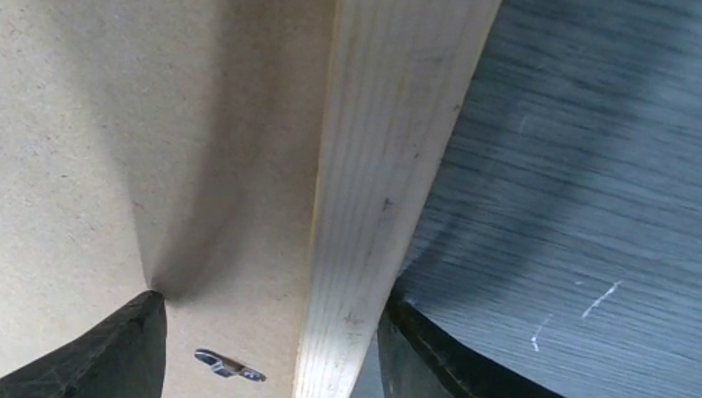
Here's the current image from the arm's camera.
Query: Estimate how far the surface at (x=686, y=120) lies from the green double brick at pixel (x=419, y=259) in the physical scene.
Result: There isn't a green double brick in this view.
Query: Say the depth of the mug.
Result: This image doesn't seem to have a mug in it.
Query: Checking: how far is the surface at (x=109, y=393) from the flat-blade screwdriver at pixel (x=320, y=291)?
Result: I don't see any flat-blade screwdriver in this image.
Query: what is distance of the surface at (x=478, y=101) to the camera
Result: 9 cm
Query: Who is nearer to the camera, the surface at (x=224, y=311) or the surface at (x=599, y=253)?
Result: the surface at (x=599, y=253)
